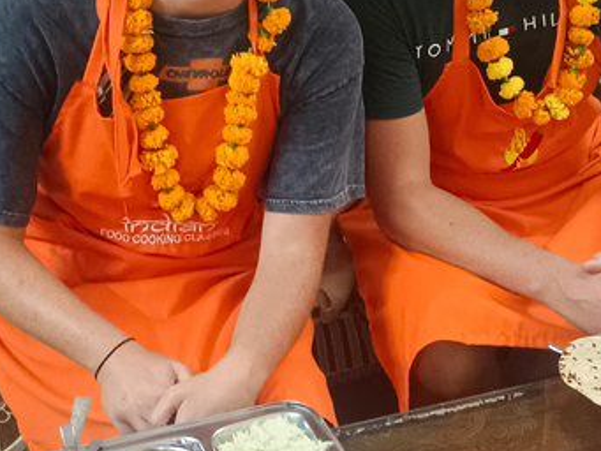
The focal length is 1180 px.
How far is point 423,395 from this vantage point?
1.89 meters

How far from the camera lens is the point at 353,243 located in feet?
6.76

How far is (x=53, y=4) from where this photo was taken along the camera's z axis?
1.62 meters

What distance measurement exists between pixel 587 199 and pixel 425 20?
1.45ft

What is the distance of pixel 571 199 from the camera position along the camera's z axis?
2058 mm

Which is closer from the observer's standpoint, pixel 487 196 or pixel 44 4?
pixel 44 4

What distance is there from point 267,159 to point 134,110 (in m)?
0.23

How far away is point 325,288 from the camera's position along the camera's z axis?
78.9 inches

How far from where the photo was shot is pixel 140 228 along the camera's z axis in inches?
70.6

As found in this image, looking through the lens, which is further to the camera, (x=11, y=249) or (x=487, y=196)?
(x=487, y=196)

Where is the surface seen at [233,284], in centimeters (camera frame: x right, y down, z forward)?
(-10, 9, 183)

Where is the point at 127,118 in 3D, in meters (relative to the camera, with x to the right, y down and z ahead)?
(-0.24, -0.15, 1.65)

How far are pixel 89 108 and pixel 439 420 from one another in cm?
64

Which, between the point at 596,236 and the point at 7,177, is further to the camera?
the point at 596,236

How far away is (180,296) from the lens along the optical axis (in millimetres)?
1802

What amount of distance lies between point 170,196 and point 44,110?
0.69ft

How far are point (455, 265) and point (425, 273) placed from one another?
51 mm

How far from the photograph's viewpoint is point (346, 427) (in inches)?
60.0

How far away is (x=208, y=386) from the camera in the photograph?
1554 mm

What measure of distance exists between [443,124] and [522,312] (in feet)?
1.21

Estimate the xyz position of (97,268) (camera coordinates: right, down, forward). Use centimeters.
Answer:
(-31, 7, 183)
